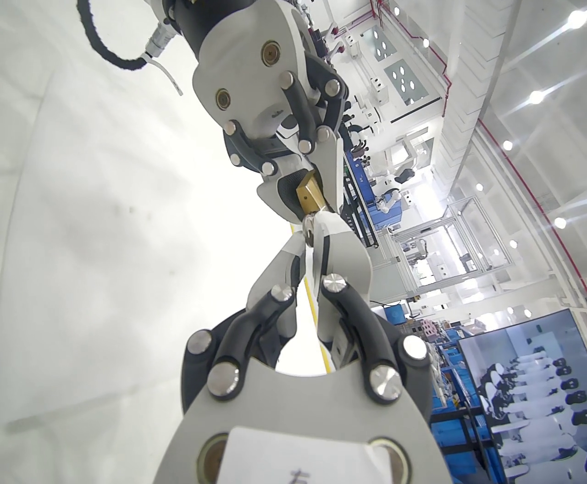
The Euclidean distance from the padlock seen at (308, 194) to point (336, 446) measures eleven centimetres.
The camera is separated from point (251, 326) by seven centimetres.
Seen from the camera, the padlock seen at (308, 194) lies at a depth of thirteen centimetres.
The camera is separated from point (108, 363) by sixteen centimetres.
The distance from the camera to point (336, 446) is five centimetres.
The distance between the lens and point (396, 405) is five centimetres.
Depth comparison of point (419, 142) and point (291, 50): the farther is point (419, 142).
